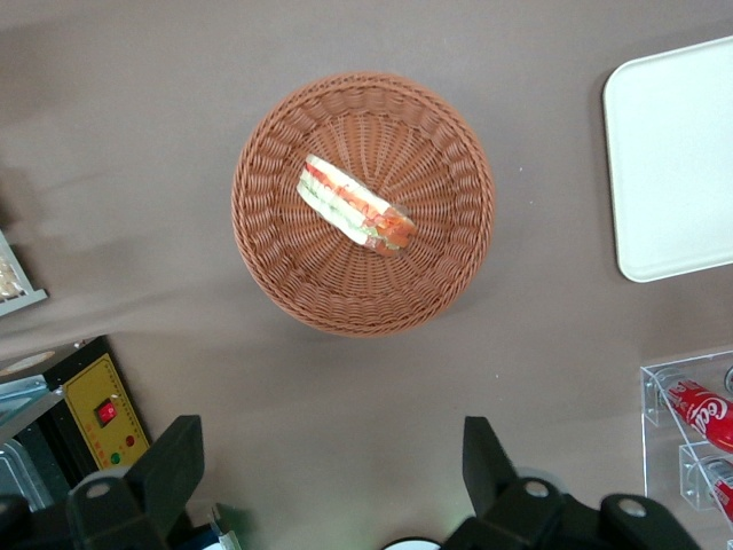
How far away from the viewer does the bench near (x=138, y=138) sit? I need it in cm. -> ~52.7 cm
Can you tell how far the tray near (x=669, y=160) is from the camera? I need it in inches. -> ~20.9 in
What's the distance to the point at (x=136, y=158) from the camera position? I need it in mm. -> ~533 mm
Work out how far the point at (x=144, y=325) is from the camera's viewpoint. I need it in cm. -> ~58.8 cm
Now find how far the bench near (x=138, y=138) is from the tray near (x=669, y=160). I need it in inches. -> ~25.1 in
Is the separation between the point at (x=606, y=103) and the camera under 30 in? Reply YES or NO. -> YES
